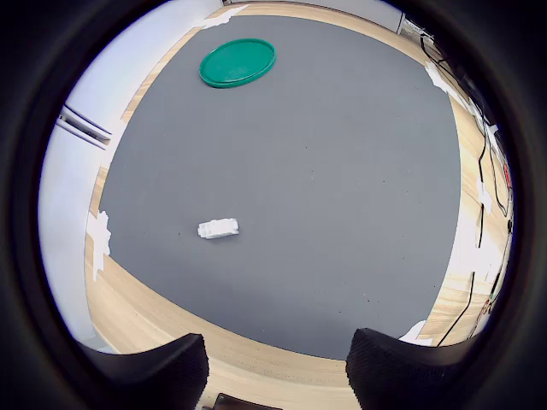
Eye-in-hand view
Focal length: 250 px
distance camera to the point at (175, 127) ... 8.1 in.
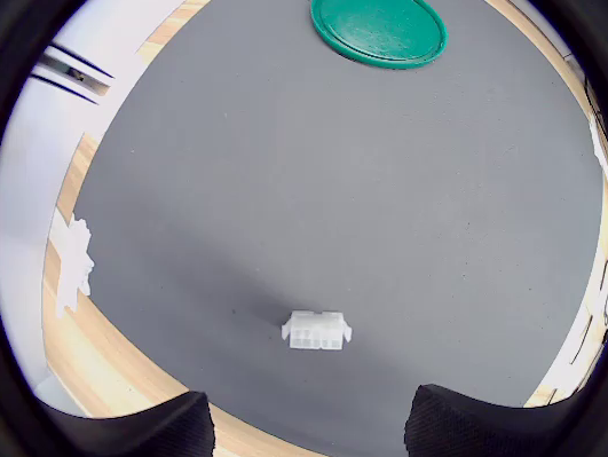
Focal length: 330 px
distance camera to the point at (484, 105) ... 5.7 in.
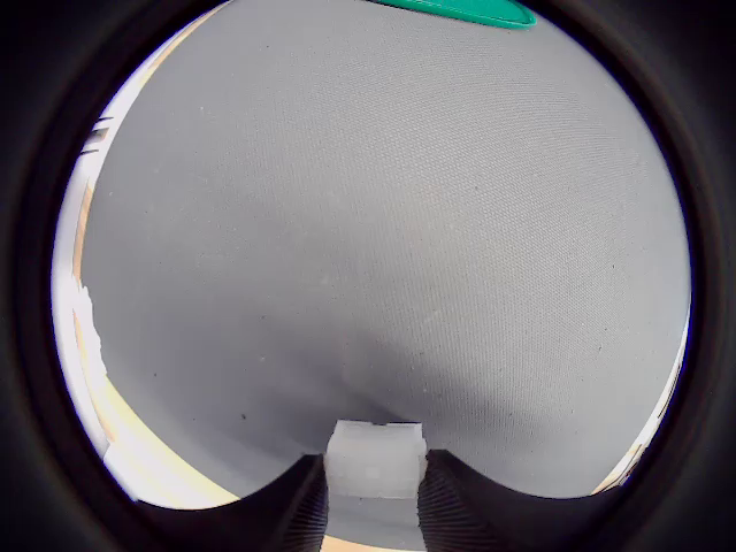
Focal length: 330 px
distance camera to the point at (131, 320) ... 3.4 in.
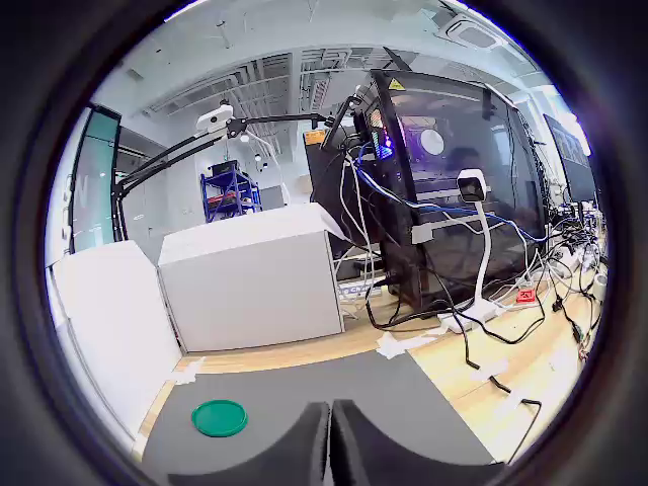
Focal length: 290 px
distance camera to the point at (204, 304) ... 18.8 in.
